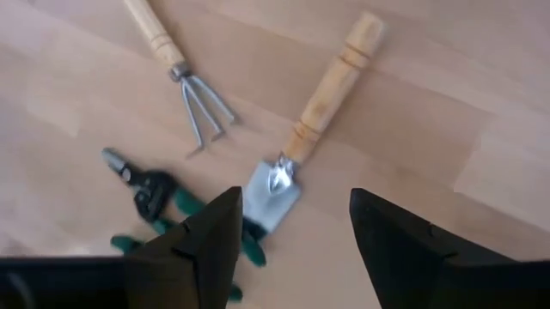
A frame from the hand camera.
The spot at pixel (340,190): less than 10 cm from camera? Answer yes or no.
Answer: no
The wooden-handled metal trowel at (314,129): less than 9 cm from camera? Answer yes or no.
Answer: no
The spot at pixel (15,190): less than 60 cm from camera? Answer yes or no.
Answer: yes
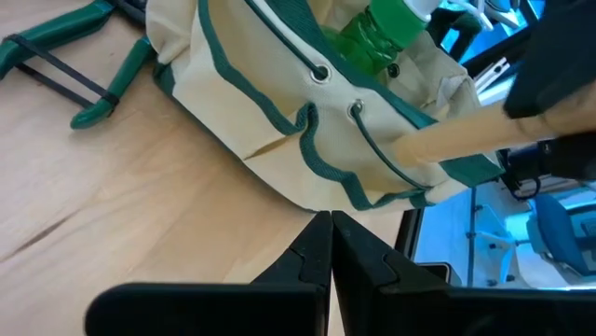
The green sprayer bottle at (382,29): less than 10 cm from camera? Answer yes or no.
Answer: no
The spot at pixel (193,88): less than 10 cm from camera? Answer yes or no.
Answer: no
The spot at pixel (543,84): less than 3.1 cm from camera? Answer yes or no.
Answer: no
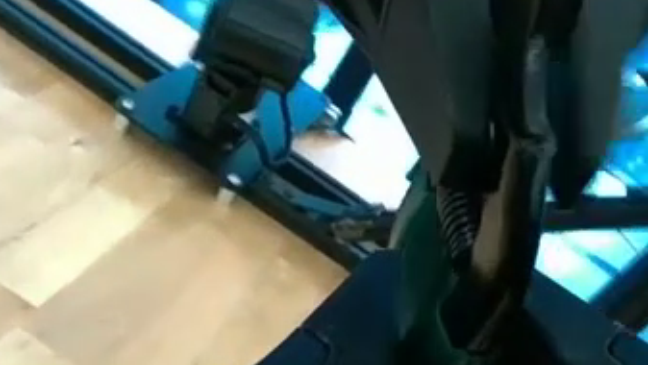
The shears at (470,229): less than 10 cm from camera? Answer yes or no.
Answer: yes
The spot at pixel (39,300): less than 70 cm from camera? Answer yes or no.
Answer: yes
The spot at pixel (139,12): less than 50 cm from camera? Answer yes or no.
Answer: no
